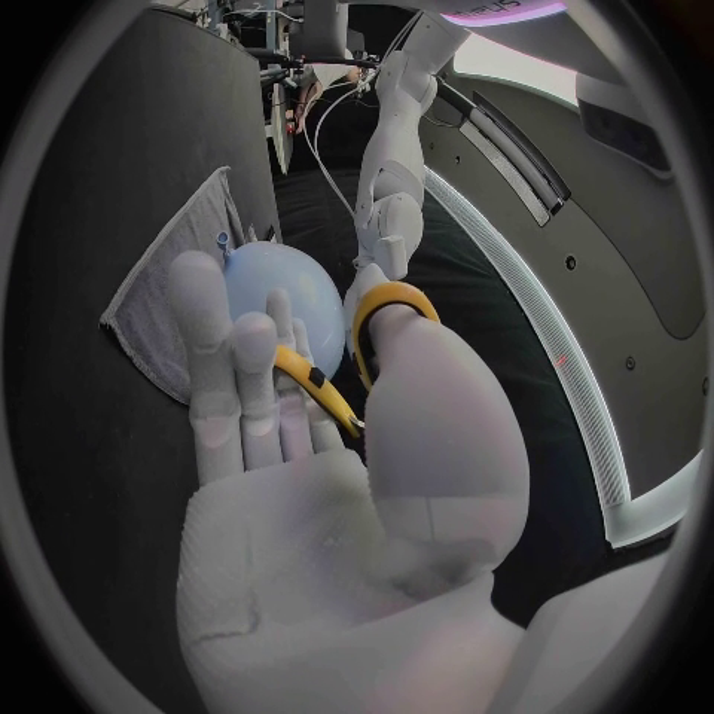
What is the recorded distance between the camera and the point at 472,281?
1256mm

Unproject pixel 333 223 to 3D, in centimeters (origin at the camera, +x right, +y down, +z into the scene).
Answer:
(-13.8, -83.2, 142.8)

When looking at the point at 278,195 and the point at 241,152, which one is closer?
the point at 241,152

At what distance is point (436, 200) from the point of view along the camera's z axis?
1817 mm

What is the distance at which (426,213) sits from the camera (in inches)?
64.49

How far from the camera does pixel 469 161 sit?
1.309m

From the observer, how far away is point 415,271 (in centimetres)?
123.9

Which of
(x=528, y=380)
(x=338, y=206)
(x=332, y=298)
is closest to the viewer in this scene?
(x=332, y=298)

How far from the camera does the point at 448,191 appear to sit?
1.628 m

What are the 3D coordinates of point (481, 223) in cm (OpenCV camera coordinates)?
(112.3, -92.5, 137.7)

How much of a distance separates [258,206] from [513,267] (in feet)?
5.503

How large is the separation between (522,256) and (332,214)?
4.982 ft

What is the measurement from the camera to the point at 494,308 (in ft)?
3.798

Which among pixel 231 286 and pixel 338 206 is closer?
pixel 231 286

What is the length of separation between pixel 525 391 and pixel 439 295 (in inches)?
28.09

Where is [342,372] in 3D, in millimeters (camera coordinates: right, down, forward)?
(-39, 56, 886)

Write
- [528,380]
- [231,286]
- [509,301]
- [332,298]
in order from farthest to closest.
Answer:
[509,301] → [528,380] → [332,298] → [231,286]

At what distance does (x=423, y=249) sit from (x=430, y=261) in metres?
0.112

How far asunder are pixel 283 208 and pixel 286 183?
21.82 inches

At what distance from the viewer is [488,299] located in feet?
3.910

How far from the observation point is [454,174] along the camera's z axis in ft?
4.957

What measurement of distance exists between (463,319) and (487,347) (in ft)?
0.650

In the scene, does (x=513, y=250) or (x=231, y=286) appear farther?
(x=513, y=250)
